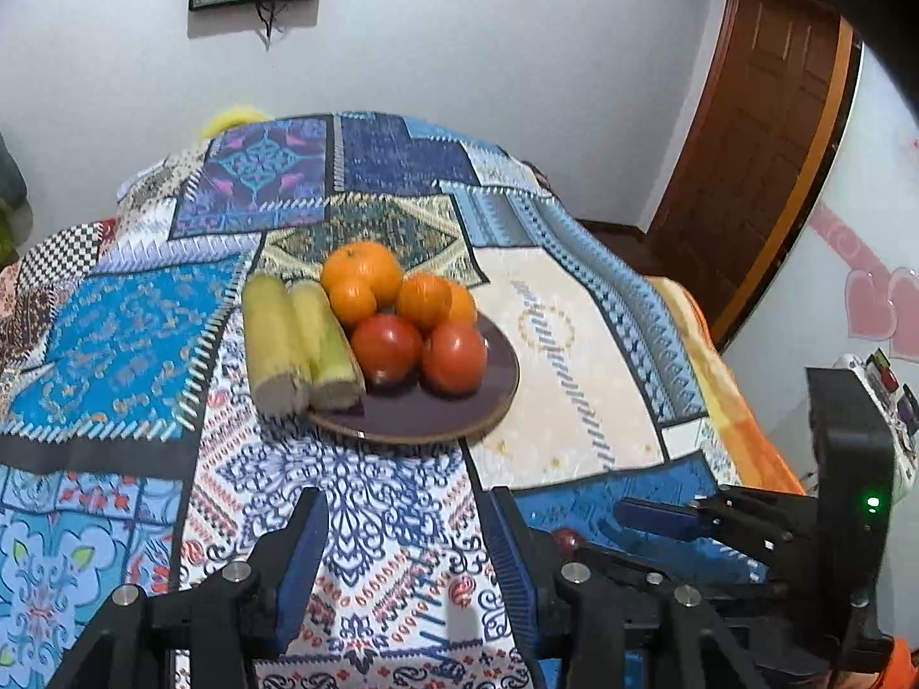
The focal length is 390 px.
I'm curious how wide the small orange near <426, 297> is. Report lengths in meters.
My estimate is 0.036 meters.
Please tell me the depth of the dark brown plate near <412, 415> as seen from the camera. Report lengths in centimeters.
It's 25.1 centimeters away.
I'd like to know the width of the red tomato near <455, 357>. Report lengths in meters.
0.043 meters or so.
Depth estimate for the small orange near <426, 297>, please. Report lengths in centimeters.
Looks like 24.9 centimeters.
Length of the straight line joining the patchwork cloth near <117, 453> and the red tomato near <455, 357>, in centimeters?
About 23.1 centimeters.
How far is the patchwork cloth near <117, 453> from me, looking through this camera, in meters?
0.201 meters or so.
